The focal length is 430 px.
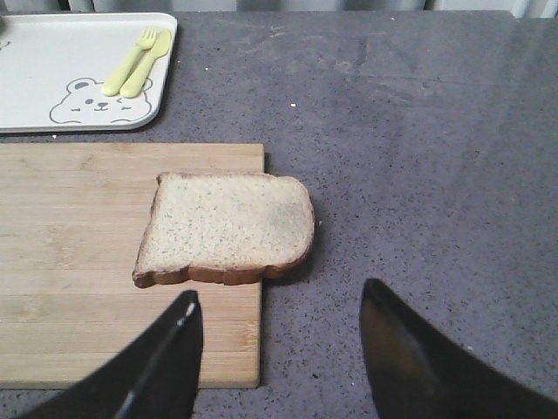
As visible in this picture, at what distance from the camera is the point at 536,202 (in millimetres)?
410

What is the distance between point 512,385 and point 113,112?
1.662 ft

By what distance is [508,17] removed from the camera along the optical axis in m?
0.669

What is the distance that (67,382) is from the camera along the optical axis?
286mm

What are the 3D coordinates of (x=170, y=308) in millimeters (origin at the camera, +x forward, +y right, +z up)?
(101, -25, -25)

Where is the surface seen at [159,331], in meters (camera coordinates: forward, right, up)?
(0.090, -0.024, -0.027)

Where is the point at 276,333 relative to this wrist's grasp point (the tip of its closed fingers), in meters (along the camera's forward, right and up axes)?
(0.206, -0.003, -0.068)

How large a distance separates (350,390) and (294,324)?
0.060 meters

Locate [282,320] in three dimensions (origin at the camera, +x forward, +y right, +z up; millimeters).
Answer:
(330, 4, -93)

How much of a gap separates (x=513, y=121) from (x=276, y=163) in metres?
0.279

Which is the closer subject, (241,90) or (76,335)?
(76,335)

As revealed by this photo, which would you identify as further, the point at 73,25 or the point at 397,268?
the point at 73,25

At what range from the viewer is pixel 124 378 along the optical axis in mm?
73

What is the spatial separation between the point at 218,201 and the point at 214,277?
7.1cm

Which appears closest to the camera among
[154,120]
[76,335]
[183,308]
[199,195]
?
[183,308]

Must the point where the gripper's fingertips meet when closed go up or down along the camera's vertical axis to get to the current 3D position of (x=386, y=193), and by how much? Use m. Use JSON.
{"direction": "up", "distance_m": 0.038}

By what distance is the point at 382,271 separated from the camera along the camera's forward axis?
14.13 inches

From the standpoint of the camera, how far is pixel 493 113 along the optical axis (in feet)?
1.653

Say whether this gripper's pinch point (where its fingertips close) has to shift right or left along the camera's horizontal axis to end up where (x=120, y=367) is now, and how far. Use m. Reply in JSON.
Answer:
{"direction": "left", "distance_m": 0.031}

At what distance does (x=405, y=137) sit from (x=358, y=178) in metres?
0.087

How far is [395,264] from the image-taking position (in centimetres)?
36.3

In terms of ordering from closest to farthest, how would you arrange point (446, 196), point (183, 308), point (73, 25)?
point (183, 308), point (446, 196), point (73, 25)

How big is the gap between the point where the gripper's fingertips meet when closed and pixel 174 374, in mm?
39

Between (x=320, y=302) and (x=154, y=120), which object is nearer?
(x=320, y=302)

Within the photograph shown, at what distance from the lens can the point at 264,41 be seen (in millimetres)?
623

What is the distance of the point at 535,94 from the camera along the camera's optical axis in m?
0.530

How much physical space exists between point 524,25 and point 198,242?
0.609 m
